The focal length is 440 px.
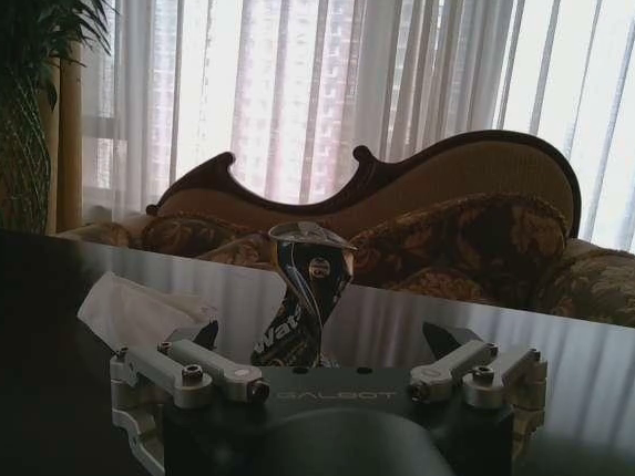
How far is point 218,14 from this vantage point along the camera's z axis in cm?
220.6

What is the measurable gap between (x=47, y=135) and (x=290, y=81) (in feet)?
4.327

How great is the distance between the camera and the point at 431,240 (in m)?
1.404

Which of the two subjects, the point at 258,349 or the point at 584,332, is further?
the point at 584,332

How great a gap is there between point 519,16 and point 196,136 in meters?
1.694

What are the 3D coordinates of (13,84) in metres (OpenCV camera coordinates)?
(-1.242, -0.629, 1.706)

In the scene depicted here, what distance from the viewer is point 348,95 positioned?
7.135 ft

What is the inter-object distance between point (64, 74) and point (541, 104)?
2.472m

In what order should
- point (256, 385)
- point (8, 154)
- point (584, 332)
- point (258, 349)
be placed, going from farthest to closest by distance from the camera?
point (8, 154) → point (584, 332) → point (258, 349) → point (256, 385)

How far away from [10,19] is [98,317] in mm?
1869

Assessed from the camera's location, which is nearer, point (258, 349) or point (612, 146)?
point (258, 349)

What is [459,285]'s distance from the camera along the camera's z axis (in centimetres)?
127.5

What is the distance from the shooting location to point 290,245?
24.5 centimetres

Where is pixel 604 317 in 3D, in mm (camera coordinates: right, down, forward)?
(636, 176, 983)

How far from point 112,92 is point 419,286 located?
2.073 metres

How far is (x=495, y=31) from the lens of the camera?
80.55 inches

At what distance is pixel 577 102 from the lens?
2028 mm

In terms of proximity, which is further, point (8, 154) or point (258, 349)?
point (8, 154)

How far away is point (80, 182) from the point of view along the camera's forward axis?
8.070 feet

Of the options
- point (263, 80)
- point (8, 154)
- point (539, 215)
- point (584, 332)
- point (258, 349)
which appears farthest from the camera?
point (263, 80)

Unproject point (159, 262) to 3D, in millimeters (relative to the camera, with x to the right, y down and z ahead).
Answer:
(-184, 29, 498)

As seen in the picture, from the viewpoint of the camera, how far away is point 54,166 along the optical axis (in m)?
2.364

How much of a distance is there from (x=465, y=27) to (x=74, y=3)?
5.735 ft
